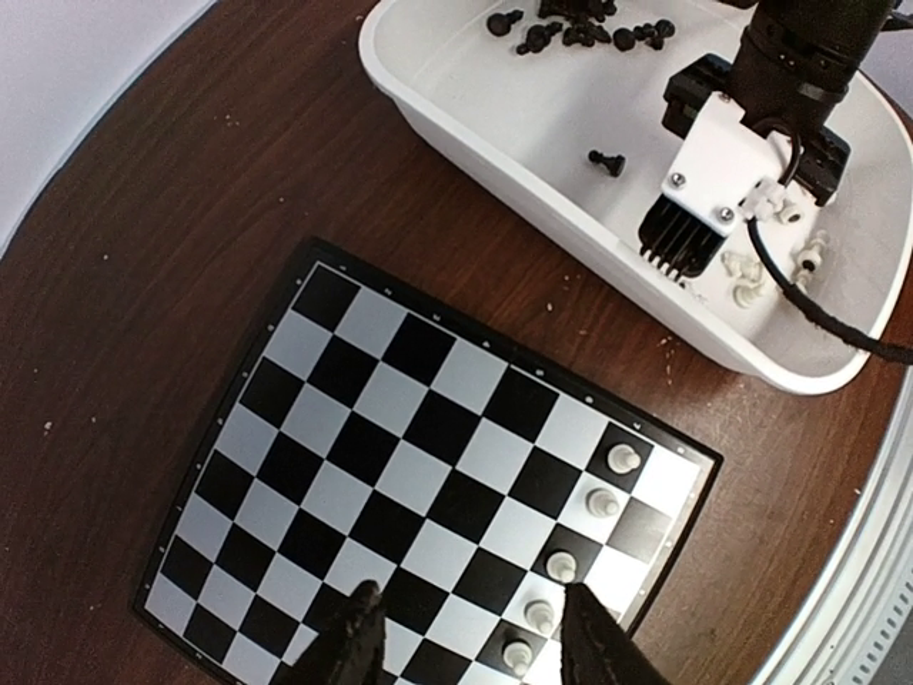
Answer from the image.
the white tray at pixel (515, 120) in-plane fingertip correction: right 28 mm; up 110 mm
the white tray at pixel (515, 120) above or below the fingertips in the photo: above
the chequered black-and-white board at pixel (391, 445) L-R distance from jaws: left 45 mm
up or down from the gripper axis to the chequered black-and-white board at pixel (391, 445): down
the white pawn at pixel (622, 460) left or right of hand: right
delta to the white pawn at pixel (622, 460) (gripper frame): right 82 mm; down 68 mm; forward 143 mm
